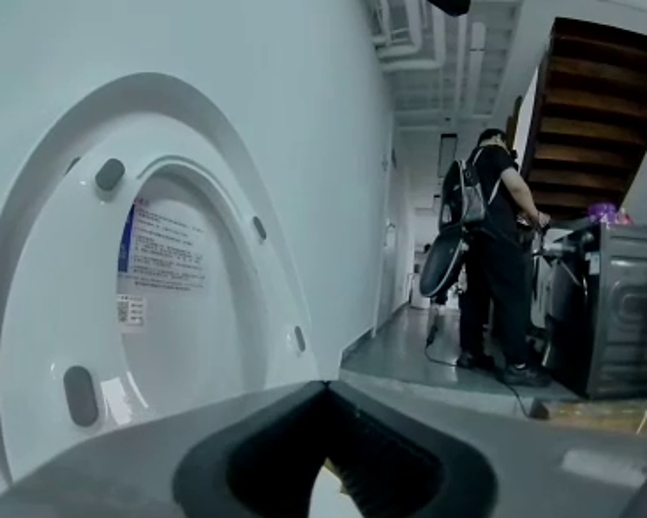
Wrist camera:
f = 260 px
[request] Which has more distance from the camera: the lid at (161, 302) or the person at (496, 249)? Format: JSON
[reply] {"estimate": "person"}
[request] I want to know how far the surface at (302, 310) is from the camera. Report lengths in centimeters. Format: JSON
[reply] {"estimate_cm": 42.6}
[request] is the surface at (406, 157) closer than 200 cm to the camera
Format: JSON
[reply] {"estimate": false}
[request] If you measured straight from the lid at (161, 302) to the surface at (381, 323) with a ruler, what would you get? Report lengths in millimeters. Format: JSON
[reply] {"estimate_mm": 2418}
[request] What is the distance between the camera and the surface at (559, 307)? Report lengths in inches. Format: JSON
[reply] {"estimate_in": 56.6}
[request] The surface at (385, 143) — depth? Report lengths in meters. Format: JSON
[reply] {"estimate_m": 2.136}
